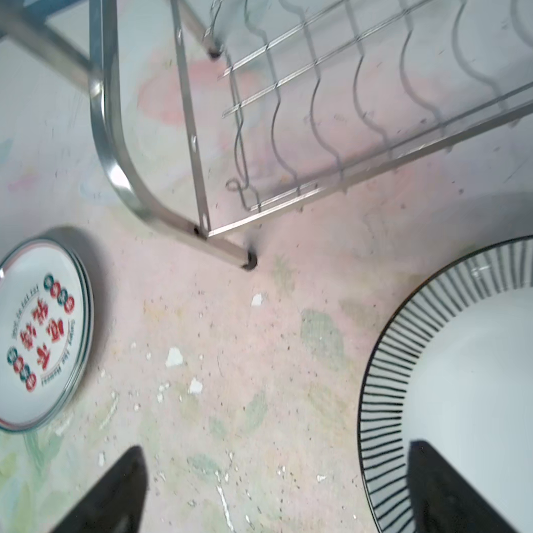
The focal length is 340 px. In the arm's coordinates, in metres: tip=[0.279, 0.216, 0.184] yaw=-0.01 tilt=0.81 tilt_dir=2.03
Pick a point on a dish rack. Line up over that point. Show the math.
Dish rack: pixel (378, 55)
Spot straight below the gripper: (357, 404)
Offset right in the picture ~ 0.020 m
Offset up in the picture ~ 0.257 m
Picture right, in the arm's axes = (cos(yaw), sin(yaw)) = (cos(-0.01), sin(-0.01)) = (1.000, -0.010)
Picture up, in the arm's axes = (-sin(yaw), cos(yaw)) = (0.010, 1.000)
Move = offset right * picture right + offset up * picture up = 0.020 * (1.000, -0.010) + 0.257 * (0.010, 1.000) = (0.023, 0.257) m
Target = tip + move = (0.279, 0.216) + (0.023, 0.257) = (0.302, 0.473) m
Distance to move = sqrt(0.023**2 + 0.257**2) = 0.258 m
Lined up to begin with (within 0.02 m)? 0.258 >= 0.02, so no
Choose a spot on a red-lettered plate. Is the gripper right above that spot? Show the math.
Red-lettered plate: pixel (34, 318)
Spot straight below the gripper: (357, 404)
Offset right in the picture ~ -0.393 m
Offset up in the picture ~ 0.061 m
Picture right, in the arm's axes = (cos(yaw), sin(yaw)) = (cos(-0.01), sin(-0.01)) = (1.000, -0.010)
Picture up, in the arm's axes = (-sin(yaw), cos(yaw)) = (0.010, 1.000)
Move = offset right * picture right + offset up * picture up = -0.393 * (1.000, -0.010) + 0.061 * (0.010, 1.000) = (-0.392, 0.065) m
Target = tip + move = (0.279, 0.216) + (-0.392, 0.065) = (-0.113, 0.281) m
Distance to move = sqrt((-0.392)**2 + 0.065**2) = 0.397 m
Lined up (within 0.02 m)? 0.397 >= 0.02, so no
